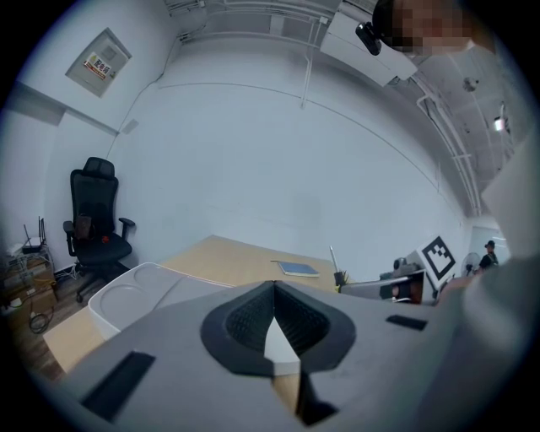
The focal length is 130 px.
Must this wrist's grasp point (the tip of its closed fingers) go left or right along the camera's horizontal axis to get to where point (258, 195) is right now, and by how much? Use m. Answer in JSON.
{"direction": "left", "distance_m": 0.100}

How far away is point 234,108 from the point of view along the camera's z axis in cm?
86.8

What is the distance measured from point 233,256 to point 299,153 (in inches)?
34.47

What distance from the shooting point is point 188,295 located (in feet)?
0.687

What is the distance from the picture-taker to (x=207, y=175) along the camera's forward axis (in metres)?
0.892

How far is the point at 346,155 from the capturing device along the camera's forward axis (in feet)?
3.184

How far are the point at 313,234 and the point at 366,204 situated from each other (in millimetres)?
601

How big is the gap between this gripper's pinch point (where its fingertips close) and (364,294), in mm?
140

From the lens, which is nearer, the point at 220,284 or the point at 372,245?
the point at 220,284

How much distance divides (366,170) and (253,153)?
3.396 ft

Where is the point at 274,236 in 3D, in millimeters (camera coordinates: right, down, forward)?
(28, 163, 966)

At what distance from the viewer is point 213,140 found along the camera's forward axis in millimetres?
876

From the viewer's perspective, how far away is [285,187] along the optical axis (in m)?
0.946

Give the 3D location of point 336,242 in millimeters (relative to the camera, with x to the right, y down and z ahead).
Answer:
(561, 234, 1014)

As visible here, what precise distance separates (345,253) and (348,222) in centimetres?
28.6

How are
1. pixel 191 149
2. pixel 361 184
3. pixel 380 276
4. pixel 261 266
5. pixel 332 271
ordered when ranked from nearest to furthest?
pixel 380 276 < pixel 261 266 < pixel 332 271 < pixel 191 149 < pixel 361 184

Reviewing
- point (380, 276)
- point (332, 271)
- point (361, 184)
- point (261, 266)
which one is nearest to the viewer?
point (380, 276)

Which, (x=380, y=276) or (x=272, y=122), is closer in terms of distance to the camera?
(x=380, y=276)

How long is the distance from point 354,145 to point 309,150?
1.601ft

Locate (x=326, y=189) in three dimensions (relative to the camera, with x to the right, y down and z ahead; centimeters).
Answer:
(44.6, -21.1, 97.3)

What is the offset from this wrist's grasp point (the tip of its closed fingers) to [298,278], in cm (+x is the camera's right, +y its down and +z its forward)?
(12.7, 26.2, 47.7)

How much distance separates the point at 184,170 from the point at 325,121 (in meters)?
1.271

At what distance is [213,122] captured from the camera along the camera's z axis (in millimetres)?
863

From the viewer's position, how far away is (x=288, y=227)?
3.182 ft

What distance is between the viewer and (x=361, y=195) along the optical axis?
3.299 ft

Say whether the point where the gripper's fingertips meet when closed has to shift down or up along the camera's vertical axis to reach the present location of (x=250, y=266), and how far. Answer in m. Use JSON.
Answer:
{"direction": "down", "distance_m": 0.198}

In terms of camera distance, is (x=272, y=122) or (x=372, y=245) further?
(x=372, y=245)
